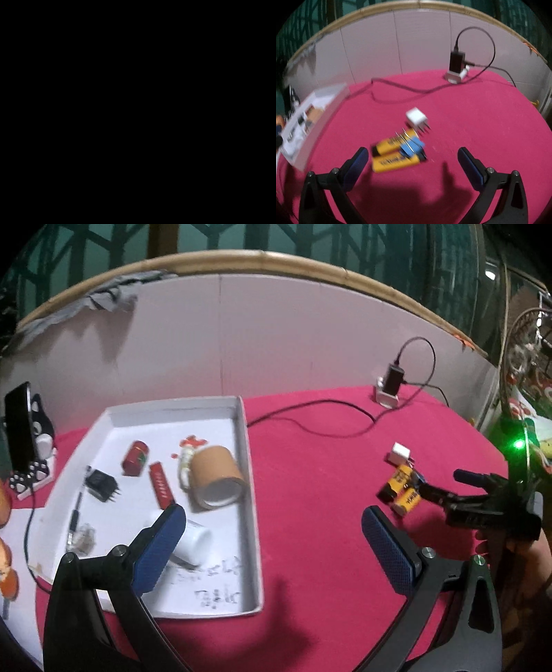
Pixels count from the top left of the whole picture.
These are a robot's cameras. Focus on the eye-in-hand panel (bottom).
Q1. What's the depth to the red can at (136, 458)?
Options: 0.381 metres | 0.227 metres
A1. 0.227 metres

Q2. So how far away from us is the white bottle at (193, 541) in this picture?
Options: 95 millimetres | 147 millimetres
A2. 147 millimetres

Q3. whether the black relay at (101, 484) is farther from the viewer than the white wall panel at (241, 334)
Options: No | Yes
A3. No

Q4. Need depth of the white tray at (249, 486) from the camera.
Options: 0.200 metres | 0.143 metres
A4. 0.200 metres

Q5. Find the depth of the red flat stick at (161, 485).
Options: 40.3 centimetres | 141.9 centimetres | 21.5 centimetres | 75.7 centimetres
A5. 21.5 centimetres

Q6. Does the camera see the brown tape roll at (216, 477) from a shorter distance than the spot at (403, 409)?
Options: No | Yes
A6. Yes

